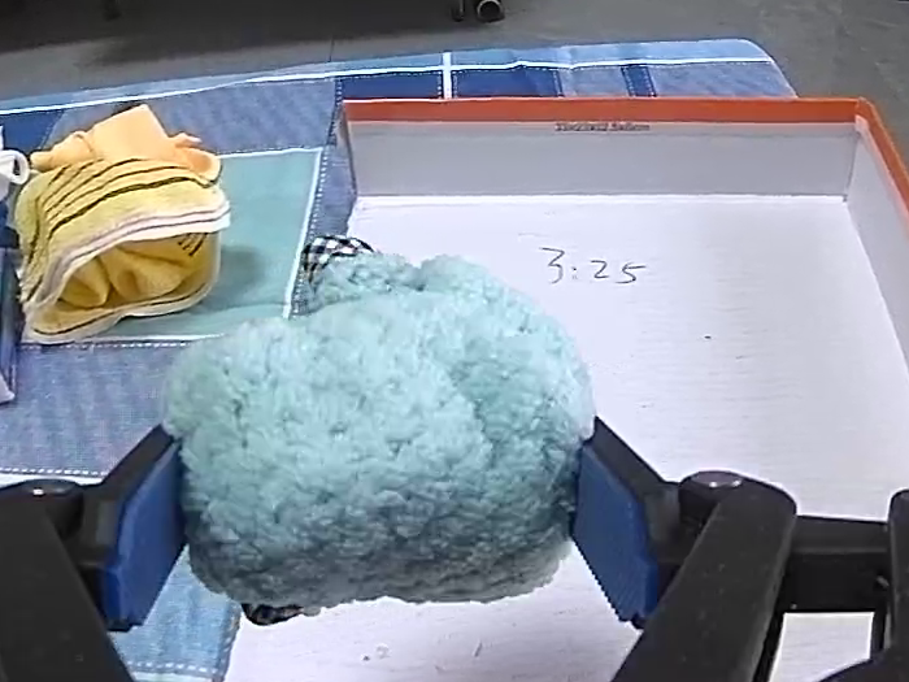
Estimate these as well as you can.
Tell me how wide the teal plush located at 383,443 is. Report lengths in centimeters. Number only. 5.3
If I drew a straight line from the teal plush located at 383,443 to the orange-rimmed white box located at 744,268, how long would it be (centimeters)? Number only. 27.6
